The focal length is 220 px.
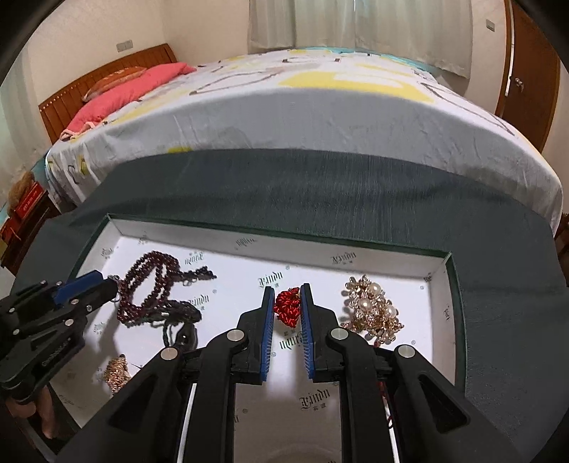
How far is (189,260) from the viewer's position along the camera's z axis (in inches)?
6.93

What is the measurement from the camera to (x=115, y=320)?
5.59 inches

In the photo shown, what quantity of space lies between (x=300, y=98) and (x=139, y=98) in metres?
1.00

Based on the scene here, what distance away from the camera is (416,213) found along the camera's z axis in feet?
0.68

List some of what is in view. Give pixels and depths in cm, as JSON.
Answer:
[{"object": "red knot", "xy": [286, 305], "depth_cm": 12.0}]

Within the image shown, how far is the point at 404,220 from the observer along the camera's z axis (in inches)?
7.93

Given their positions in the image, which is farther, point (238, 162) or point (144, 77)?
point (144, 77)

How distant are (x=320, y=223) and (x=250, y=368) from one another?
0.16 m

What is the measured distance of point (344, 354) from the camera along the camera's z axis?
6.6 cm

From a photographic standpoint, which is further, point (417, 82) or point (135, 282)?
point (417, 82)

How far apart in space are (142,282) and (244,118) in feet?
0.92

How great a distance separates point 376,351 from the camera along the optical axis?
67mm

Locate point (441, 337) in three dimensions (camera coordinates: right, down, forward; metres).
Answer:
(0.102, 0.065, 0.106)

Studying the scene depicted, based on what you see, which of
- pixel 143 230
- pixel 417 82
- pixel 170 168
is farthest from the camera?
pixel 417 82

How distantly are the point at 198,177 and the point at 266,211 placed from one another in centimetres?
13.5

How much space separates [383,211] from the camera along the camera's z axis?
0.21 m

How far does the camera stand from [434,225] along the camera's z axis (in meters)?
0.19

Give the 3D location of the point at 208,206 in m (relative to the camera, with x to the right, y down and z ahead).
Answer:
(-0.091, -0.038, 0.240)
